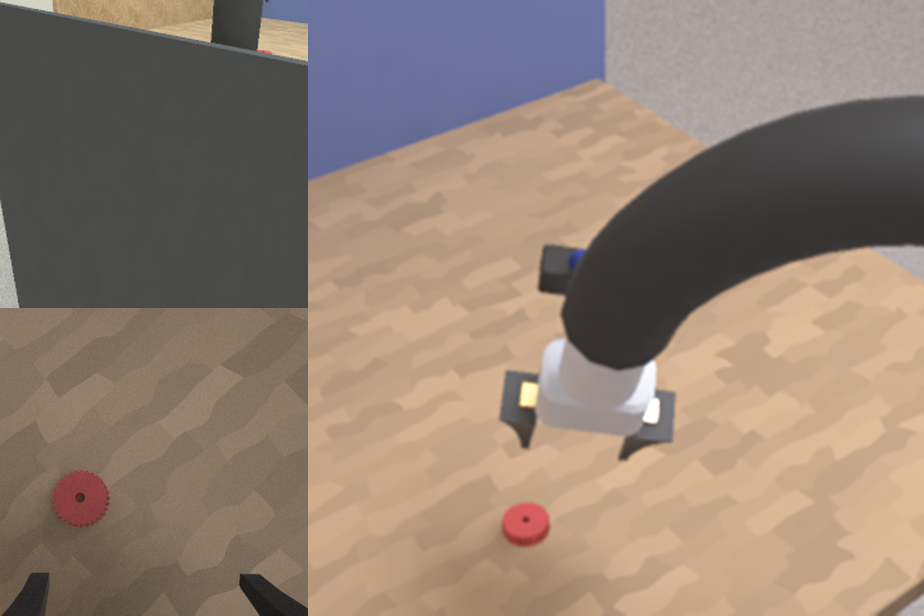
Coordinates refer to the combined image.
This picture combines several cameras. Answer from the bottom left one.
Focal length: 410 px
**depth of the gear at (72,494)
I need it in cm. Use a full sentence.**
The gear at (72,494) appears at a camera distance of 28.7 centimeters.

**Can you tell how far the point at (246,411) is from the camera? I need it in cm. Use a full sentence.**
The distance between the lens and the point at (246,411) is 31.6 centimeters.

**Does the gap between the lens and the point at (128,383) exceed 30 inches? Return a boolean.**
False

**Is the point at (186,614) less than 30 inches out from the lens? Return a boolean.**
True

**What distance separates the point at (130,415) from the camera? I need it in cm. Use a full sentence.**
The z-distance from the camera to the point at (130,415) is 31.5 centimeters.

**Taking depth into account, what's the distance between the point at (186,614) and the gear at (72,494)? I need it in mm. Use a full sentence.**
The vector from the point at (186,614) to the gear at (72,494) has a length of 111 millimeters.

